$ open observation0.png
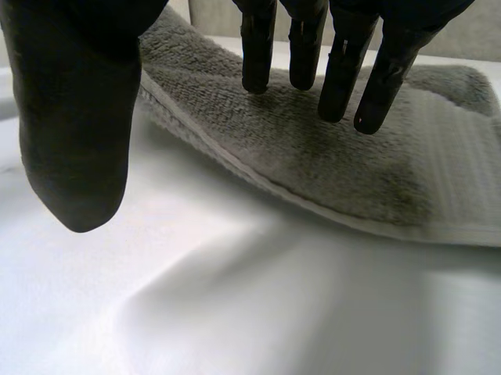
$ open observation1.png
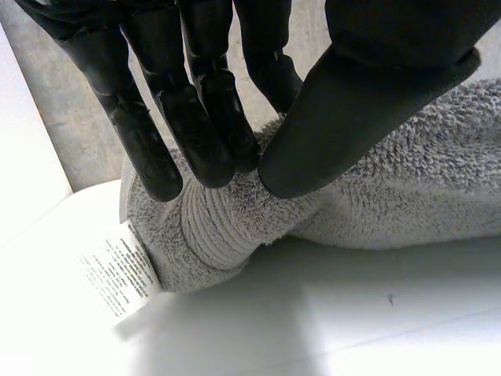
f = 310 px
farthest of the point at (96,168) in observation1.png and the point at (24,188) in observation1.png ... The point at (96,168) in observation1.png.
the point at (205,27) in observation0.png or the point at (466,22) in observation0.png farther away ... The point at (205,27) in observation0.png.
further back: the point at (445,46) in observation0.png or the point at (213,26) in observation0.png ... The point at (213,26) in observation0.png.
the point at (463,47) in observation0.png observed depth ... 21.9 inches.
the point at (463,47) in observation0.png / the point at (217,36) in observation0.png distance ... 24.0 inches.
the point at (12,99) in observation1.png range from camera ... 20.9 inches.
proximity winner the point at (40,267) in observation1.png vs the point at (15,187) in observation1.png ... The point at (40,267) in observation1.png.
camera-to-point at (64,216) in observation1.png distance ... 20.2 inches.
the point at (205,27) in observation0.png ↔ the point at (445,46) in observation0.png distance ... 25.1 inches.
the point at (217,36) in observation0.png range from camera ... 34.9 inches.
